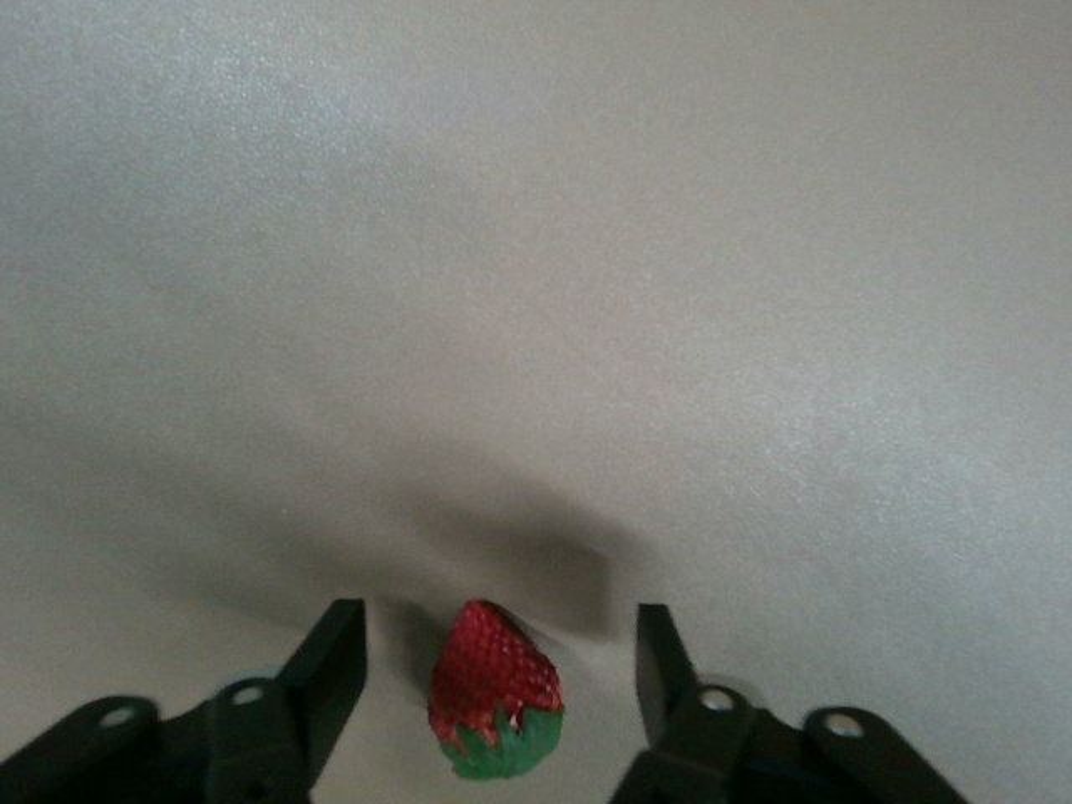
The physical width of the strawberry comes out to 1.1 inches.
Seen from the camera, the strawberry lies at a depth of 5.5 inches.
